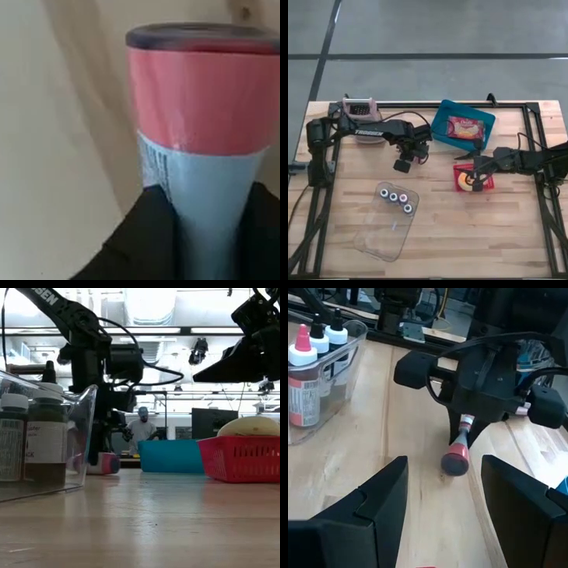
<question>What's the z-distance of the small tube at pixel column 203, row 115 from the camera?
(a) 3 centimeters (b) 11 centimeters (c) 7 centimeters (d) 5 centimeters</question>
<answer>(c)</answer>
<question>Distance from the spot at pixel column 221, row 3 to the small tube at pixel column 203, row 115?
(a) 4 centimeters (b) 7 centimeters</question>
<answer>(a)</answer>
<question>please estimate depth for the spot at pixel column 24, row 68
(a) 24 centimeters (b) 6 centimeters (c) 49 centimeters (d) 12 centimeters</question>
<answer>(d)</answer>
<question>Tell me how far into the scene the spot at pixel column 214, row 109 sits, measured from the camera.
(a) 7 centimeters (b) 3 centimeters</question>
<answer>(a)</answer>
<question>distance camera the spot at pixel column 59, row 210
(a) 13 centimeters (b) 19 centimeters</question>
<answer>(a)</answer>
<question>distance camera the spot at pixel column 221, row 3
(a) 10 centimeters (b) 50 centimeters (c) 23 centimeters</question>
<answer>(a)</answer>
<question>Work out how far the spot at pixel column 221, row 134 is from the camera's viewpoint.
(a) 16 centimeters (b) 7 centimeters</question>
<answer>(b)</answer>
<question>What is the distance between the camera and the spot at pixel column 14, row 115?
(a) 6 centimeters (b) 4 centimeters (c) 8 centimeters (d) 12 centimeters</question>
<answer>(d)</answer>
